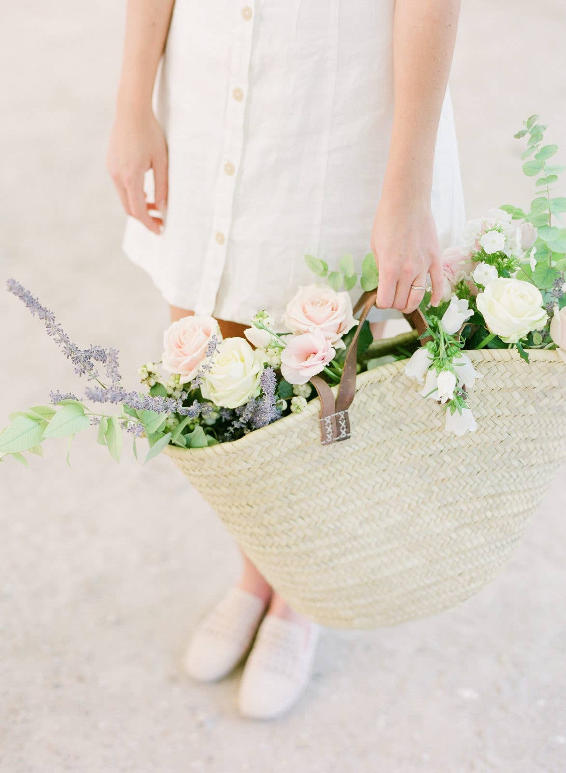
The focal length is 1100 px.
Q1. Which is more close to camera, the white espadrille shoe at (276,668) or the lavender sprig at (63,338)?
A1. The lavender sprig.

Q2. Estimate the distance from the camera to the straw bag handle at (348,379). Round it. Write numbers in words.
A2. Four feet.

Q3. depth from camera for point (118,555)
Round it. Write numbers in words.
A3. Six feet.

